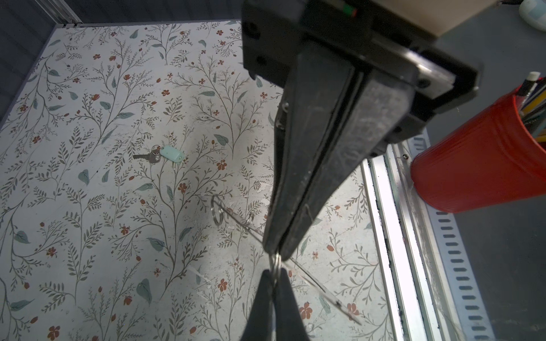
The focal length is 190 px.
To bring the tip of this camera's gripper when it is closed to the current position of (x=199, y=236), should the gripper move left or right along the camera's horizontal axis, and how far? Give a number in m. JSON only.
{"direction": "left", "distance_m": 0.116}

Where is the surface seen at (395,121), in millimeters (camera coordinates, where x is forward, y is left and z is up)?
(71, -45, 17)

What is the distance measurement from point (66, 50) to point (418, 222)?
821mm

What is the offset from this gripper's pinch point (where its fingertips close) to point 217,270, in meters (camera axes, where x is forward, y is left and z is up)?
(0.194, 0.083, -0.089)

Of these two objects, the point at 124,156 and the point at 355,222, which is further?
the point at 124,156

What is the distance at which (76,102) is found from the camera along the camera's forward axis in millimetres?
406

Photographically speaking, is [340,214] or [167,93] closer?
[340,214]

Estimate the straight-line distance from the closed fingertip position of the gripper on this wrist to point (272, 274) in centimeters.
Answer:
1.0

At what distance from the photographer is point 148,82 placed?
1.375 feet

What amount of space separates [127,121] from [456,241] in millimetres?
614

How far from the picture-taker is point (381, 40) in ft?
0.239

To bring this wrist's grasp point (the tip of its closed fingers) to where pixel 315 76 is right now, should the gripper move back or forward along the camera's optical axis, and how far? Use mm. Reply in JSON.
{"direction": "back", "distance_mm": 25}

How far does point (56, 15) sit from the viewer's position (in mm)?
513

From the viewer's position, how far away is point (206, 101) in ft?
1.309

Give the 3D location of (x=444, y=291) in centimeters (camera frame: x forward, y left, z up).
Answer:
(27.2, -24.4, -16.1)

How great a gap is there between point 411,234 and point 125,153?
0.513m

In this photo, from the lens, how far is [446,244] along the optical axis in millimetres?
294

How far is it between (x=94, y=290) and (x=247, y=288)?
0.226 meters

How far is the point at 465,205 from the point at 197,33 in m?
0.621

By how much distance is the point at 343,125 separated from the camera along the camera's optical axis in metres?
0.072

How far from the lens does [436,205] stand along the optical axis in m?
0.304

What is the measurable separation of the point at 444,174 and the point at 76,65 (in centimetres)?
75.4

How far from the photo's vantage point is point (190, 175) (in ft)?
1.124

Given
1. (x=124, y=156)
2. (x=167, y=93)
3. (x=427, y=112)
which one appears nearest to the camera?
(x=427, y=112)

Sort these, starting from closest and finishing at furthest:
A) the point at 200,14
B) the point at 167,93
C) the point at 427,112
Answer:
the point at 427,112, the point at 167,93, the point at 200,14

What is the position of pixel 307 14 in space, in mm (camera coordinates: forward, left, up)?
(68, -12, 52)

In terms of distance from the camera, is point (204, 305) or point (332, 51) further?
point (204, 305)
